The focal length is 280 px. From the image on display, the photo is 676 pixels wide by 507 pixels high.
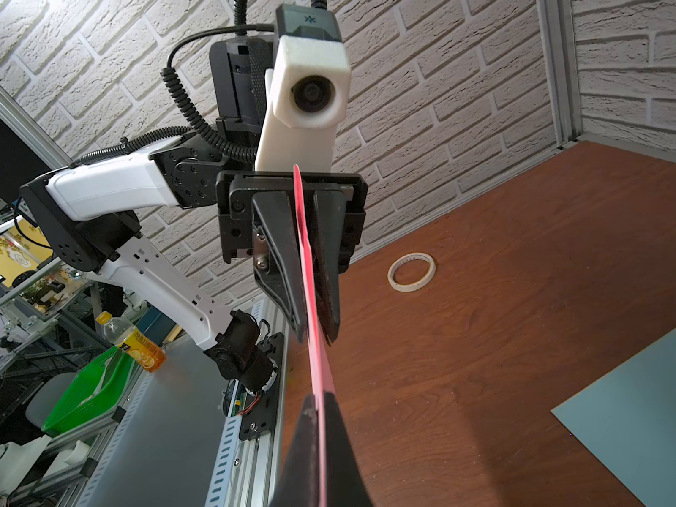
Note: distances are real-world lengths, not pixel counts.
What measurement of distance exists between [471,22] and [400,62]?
142mm

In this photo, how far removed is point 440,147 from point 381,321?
40.2 cm

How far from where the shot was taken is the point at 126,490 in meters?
0.515

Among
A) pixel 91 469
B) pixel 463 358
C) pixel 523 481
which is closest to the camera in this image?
pixel 523 481

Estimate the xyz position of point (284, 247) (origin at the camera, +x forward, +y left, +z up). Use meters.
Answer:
(0.150, 0.029, 0.003)

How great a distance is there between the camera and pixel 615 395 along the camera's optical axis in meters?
0.298

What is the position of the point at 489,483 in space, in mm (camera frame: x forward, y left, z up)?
(295, -148, -212)

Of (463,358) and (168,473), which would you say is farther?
(168,473)

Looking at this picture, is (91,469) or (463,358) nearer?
(463,358)

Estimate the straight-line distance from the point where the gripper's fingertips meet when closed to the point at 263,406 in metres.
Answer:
0.462

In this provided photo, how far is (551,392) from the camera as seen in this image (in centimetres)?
32.4

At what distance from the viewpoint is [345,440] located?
0.243ft

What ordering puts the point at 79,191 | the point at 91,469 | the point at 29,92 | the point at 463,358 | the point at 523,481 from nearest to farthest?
the point at 523,481
the point at 79,191
the point at 463,358
the point at 29,92
the point at 91,469

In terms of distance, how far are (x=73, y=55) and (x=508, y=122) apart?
908 mm

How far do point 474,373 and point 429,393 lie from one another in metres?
0.061

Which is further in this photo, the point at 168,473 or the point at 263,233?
the point at 168,473

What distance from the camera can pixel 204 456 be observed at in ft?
1.589

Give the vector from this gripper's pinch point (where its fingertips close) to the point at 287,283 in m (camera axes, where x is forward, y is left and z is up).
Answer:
(0.045, 0.020, 0.035)

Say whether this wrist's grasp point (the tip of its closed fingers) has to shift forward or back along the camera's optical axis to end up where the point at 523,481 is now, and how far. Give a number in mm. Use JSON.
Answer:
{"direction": "forward", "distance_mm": 188}

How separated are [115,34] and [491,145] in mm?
804

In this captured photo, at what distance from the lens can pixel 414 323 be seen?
0.474 m

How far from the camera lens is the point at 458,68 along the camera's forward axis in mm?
591

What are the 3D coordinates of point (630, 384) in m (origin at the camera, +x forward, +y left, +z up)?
(0.299, -0.284, -0.119)

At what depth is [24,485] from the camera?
2.099ft

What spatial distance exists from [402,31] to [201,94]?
0.419m

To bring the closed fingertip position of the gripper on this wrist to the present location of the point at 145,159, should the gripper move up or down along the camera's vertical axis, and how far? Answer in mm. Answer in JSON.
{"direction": "up", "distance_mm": 138}

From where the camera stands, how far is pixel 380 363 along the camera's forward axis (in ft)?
1.481
